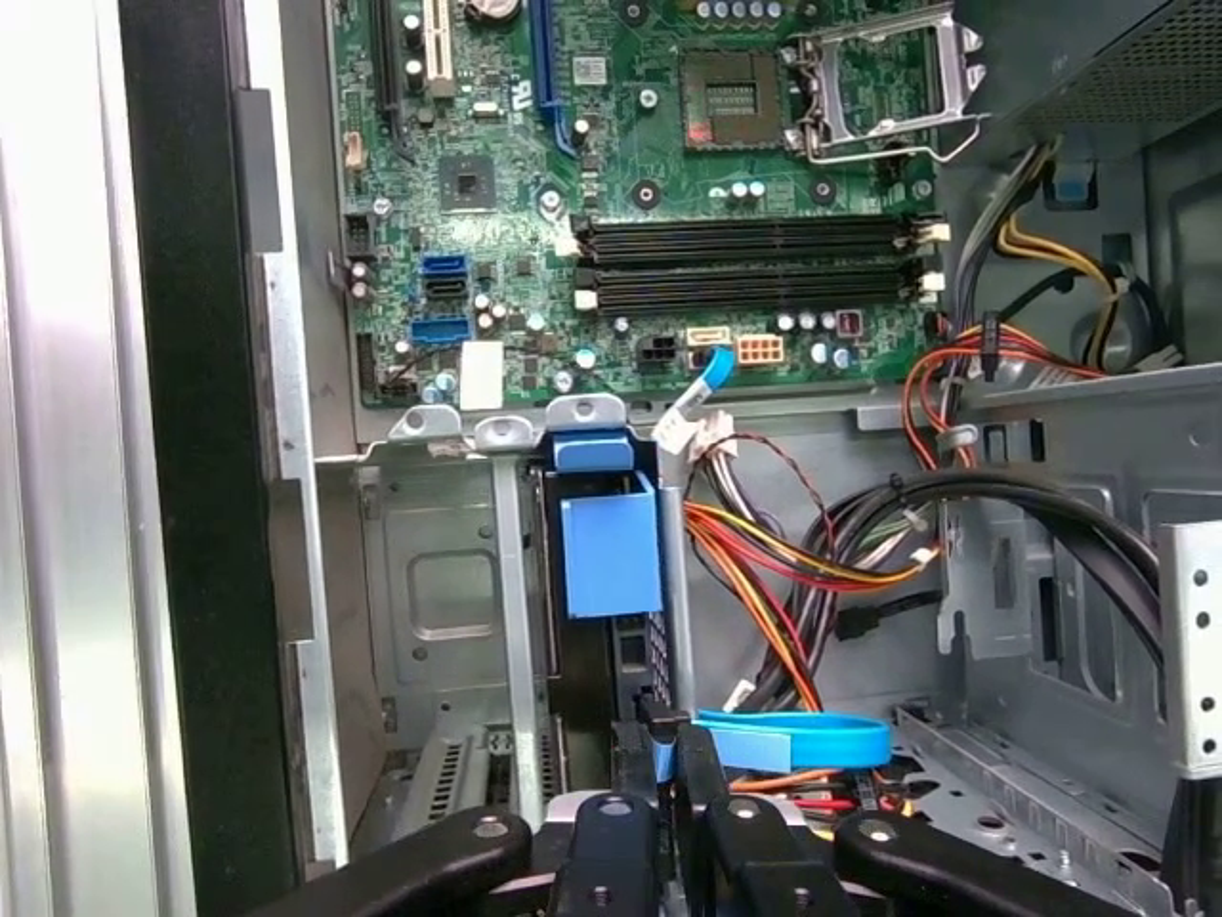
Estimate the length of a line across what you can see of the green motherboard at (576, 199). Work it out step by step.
Actual size ≈ 24.5 cm
Endpoints: (343, 203), (932, 194)
Size in the image = √((932 - 343)² + (203 - 194)²) = 589 px
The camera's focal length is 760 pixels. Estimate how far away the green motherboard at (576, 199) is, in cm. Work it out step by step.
Depth = focal length · actual size / size in the image = 760 · 24.5 / 589 = 31.6 cm
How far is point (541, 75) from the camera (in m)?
0.29
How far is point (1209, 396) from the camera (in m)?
0.20
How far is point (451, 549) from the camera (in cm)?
31.9
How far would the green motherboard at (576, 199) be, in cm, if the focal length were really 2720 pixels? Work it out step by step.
Depth = focal length · actual size / size in the image = 2720 · 24.5 / 589 = 113.1 cm
